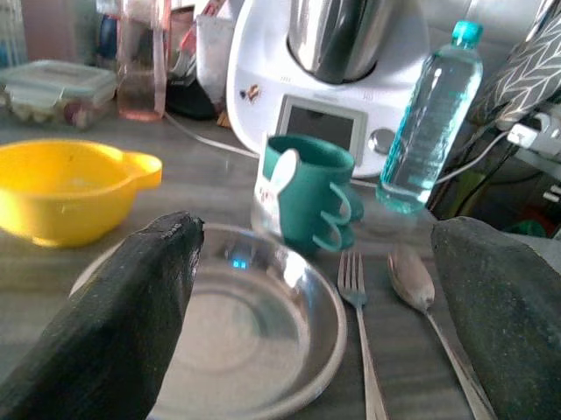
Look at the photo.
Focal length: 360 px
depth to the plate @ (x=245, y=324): 234 mm
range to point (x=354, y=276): 309 mm
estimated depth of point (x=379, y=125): 512 mm
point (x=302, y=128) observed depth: 498 mm
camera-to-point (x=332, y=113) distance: 509 mm
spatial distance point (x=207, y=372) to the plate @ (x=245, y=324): 42 mm
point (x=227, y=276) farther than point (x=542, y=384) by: 207 mm
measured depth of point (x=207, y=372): 200 mm
